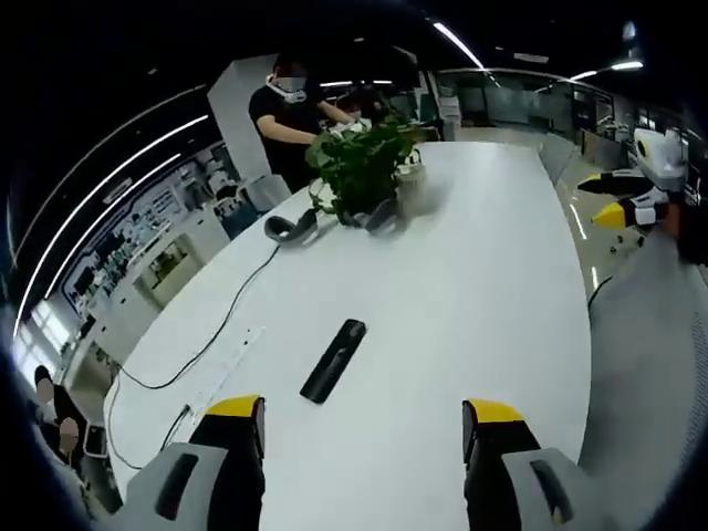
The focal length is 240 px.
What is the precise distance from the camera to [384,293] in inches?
16.76

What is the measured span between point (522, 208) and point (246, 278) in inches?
31.68

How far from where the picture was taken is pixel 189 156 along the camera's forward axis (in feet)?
8.49

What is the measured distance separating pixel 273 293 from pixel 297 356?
204 mm

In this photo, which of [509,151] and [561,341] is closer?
[561,341]

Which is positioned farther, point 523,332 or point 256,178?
point 256,178

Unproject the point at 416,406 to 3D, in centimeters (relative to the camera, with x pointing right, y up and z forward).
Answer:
(6.4, -15.6, 26.4)

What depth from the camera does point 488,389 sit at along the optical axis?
0.25 metres

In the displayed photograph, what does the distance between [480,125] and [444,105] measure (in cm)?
108.1

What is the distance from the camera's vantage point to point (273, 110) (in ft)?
3.25

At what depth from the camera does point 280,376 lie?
349mm

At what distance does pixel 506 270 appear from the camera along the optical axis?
0.38m

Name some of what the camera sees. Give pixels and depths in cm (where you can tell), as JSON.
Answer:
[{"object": "black cable", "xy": [210, 342]}, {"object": "white table", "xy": [476, 288], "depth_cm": 37.5}, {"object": "potted green plant", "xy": [360, 166], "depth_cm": 53.7}, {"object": "person", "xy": [282, 122], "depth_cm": 105.2}, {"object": "slim black remote control", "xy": [333, 360], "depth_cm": 34.3}]

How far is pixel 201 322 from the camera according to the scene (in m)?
0.52

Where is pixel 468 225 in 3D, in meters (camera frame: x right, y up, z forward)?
(0.248, 0.141, 0.514)

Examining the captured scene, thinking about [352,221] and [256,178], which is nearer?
[352,221]

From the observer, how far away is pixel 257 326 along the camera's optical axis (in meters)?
0.45

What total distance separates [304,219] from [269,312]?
0.29m
